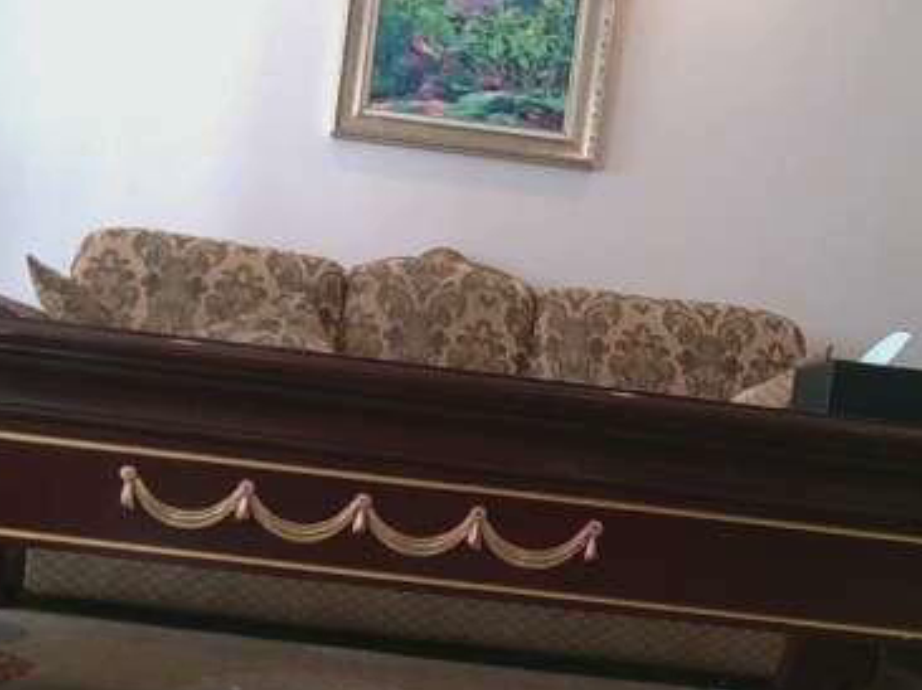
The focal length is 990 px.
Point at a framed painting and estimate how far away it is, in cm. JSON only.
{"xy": [474, 44], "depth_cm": 298.9}
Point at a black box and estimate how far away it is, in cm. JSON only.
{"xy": [865, 386], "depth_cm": 111.5}
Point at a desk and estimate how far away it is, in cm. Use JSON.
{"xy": [396, 414], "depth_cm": 91.7}
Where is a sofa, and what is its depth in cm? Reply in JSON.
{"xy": [396, 316], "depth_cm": 271.9}
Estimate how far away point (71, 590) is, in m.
2.099
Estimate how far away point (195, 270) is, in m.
2.703
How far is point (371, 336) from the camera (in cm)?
271.3
